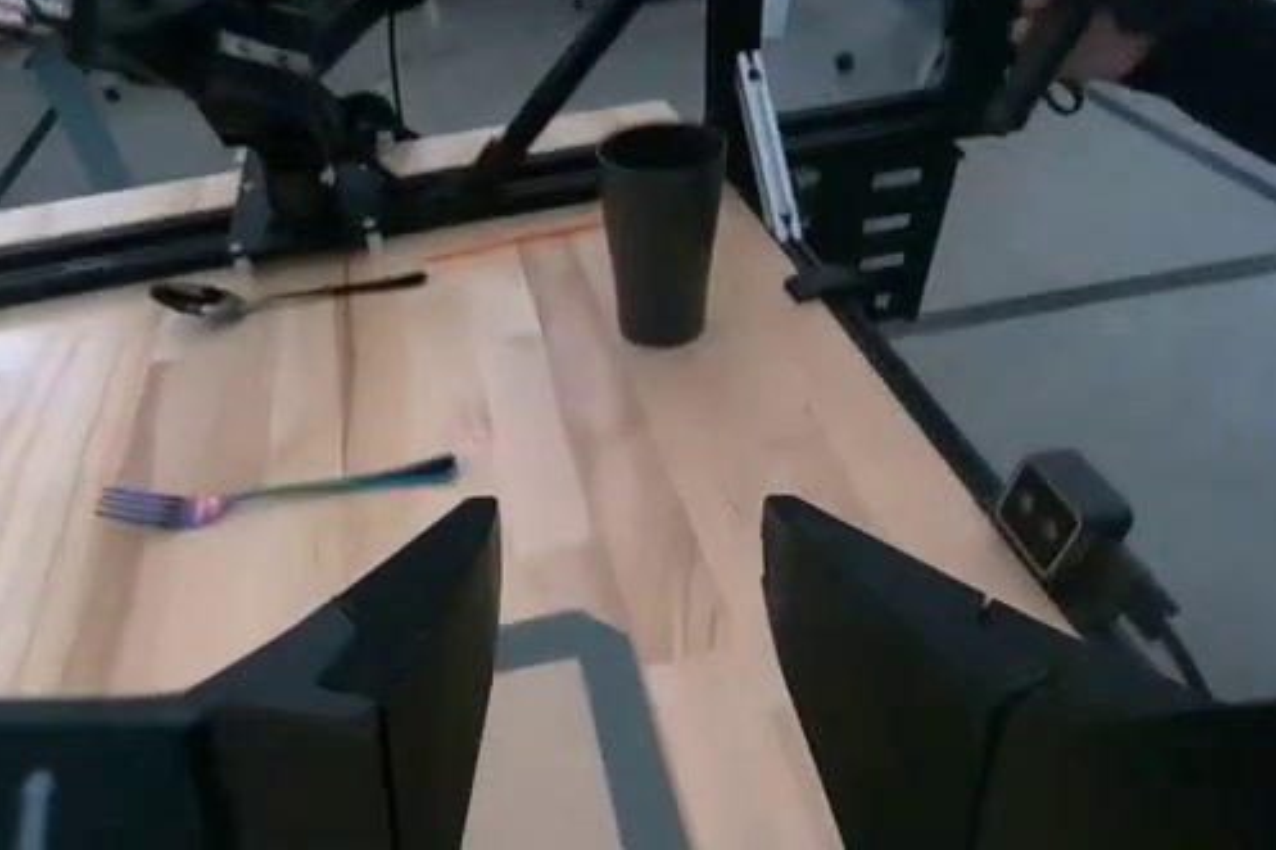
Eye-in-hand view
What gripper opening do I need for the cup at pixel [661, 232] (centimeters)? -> 6.5 cm.
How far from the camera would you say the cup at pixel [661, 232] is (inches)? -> 19.3 in.
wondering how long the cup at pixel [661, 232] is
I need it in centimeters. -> 13.9 cm.
